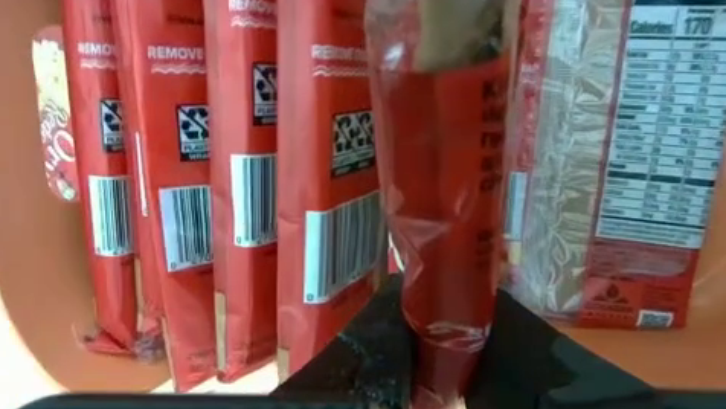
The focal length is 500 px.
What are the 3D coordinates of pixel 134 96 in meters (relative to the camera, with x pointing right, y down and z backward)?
(-0.068, -0.032, -0.148)

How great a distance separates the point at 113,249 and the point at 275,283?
2.34 inches

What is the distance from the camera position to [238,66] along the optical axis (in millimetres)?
134

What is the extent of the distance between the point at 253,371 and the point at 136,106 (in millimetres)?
91

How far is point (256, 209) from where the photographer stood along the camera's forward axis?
145 mm

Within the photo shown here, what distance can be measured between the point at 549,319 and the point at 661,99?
3.90 inches

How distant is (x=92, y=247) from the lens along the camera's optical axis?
0.559 feet

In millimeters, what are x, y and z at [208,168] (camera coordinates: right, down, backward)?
(-48, -11, -156)

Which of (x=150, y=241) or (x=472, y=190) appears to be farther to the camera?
(x=150, y=241)

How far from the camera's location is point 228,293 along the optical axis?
0.500ft

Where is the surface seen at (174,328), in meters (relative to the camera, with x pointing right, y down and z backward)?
(-0.063, 0.042, -0.167)

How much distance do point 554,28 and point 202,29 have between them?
0.127m

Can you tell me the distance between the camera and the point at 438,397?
8.0cm

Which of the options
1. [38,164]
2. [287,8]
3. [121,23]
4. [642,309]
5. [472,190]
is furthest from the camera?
[642,309]

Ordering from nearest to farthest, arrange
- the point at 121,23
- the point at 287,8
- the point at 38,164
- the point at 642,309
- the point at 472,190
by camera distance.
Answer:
1. the point at 472,190
2. the point at 287,8
3. the point at 121,23
4. the point at 38,164
5. the point at 642,309

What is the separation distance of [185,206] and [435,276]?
0.108 metres

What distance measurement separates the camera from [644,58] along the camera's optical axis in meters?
0.179

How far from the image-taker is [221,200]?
147 mm

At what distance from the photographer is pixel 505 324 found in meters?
0.077

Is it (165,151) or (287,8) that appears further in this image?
(165,151)

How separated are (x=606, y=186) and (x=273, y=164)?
0.132 metres

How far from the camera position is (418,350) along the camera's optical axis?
0.252 ft

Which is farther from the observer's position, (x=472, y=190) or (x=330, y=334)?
(x=330, y=334)
